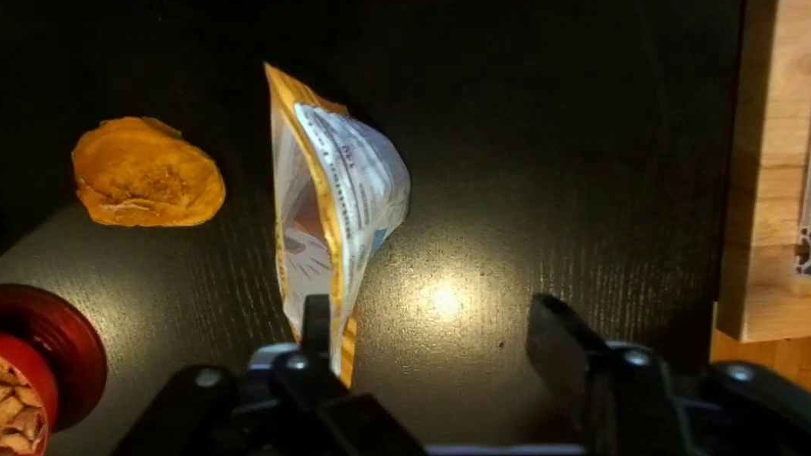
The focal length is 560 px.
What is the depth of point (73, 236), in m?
0.389
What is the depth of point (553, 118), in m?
0.371
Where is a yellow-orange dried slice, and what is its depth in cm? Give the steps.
Pixel: (148, 179)
Endpoints: (74, 171), (218, 171)
Span in pixels = 218 - 74 = 144 px
Actual span ≈ 9.6 cm
Distance = focal length * actual span / span in pixels = 560 * 9.6 / 144 = 37.3 cm
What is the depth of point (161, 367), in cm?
41.5
